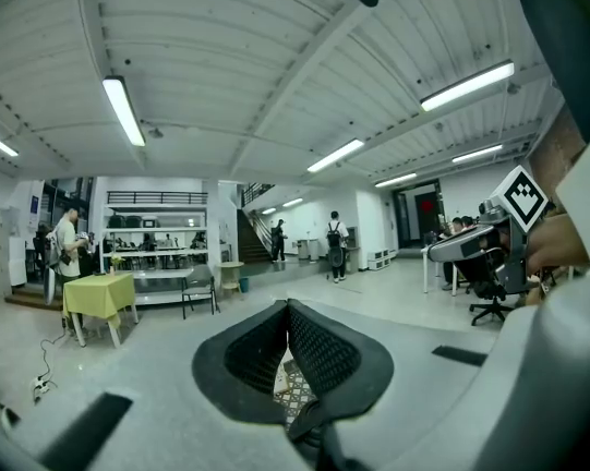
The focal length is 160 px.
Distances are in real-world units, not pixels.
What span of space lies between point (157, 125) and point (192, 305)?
299.4cm

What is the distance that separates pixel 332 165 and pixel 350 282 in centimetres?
272.5

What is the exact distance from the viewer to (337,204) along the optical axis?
4999mm

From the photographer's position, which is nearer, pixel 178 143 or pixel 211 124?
pixel 211 124

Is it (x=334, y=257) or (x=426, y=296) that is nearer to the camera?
(x=426, y=296)

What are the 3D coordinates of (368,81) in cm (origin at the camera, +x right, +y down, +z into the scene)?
(90.6, -178.9, 139.1)

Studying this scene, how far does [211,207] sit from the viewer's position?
3.21 metres

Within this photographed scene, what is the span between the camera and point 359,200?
180.46 inches

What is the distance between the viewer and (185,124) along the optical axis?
70.10 inches

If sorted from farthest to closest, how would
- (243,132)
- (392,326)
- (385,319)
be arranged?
(243,132), (385,319), (392,326)

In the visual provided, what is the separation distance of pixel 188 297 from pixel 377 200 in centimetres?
582.7

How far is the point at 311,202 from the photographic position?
5725mm

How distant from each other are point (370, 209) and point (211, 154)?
180.18 inches

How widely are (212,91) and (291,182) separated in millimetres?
3154

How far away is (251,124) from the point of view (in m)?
2.11

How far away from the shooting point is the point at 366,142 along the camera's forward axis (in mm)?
2761

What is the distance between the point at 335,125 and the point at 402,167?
112.82 inches

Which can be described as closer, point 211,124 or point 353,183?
point 211,124

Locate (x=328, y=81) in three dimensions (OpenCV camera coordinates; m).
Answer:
(0.422, -1.750, 1.416)

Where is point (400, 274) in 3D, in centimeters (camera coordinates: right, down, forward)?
(267.9, 101.8, 383.4)

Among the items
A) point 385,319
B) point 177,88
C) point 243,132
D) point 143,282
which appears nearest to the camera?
point 177,88

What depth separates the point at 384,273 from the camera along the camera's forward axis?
13.655ft

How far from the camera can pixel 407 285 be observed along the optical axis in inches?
119.50
